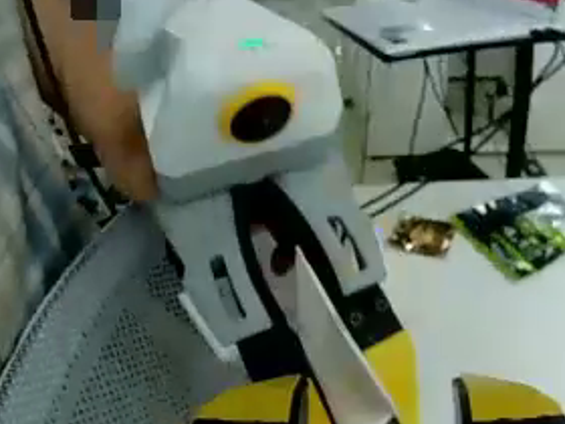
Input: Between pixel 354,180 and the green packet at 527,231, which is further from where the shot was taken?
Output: pixel 354,180
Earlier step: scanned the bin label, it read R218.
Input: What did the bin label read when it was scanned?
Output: It read R218
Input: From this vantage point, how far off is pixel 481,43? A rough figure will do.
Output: around 43 cm
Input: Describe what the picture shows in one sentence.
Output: A grey and white gripper-like device with a yellow-ringed dark circle is held over a grey perforated container, next to a white table with a green packet and a small shiny brown one on it.
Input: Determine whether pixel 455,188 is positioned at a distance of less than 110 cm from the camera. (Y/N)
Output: Y
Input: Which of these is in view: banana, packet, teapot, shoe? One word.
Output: Packet
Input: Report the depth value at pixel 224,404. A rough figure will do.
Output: around 9 cm
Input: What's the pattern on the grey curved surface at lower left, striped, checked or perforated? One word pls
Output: Perforated
